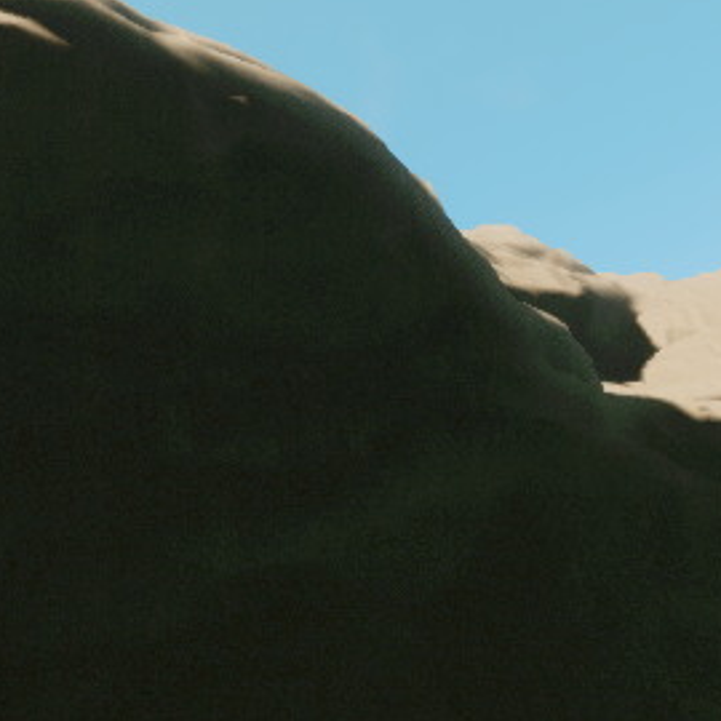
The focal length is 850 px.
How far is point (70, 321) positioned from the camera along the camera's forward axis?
22.3 m

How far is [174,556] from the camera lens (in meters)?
20.4

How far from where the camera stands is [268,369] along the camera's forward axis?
24.7 m

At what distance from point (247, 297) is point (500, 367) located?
8.10 meters

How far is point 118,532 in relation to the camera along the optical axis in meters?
19.3

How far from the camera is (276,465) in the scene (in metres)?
22.6

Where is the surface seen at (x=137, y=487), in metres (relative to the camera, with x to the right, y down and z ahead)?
(-4.65, 2.79, 20.14)

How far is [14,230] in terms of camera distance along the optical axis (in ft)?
72.8

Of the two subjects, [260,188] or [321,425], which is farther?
[260,188]

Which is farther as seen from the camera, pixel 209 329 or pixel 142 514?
pixel 209 329

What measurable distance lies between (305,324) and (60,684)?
12.6 meters

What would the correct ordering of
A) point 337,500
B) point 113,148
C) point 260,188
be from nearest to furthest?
point 337,500
point 113,148
point 260,188

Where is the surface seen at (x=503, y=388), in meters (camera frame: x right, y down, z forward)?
(4.80, 0.94, 27.78)

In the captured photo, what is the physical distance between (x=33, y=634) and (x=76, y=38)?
15.3 m

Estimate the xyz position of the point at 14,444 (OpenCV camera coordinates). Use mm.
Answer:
(-6656, 1702, 18951)

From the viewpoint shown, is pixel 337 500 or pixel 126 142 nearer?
pixel 337 500

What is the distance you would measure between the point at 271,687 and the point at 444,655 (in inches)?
213

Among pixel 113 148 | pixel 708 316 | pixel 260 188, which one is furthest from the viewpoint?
pixel 708 316

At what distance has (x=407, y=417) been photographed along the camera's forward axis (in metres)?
24.3

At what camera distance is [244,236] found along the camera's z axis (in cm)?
2607

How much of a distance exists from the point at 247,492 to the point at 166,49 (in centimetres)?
1476

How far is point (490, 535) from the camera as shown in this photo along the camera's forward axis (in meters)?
26.0

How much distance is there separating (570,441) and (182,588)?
14609 mm
